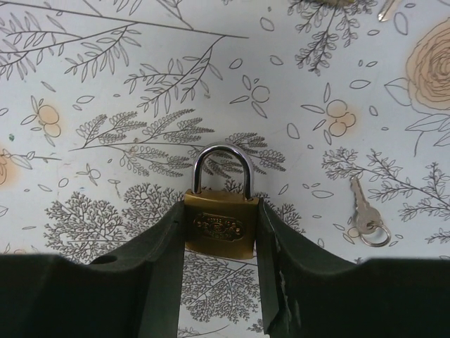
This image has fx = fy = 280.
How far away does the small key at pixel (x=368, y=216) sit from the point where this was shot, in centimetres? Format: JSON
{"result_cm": 15.1}
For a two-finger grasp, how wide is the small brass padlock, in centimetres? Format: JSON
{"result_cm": 3.6}
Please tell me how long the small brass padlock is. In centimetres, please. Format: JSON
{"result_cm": 5.8}
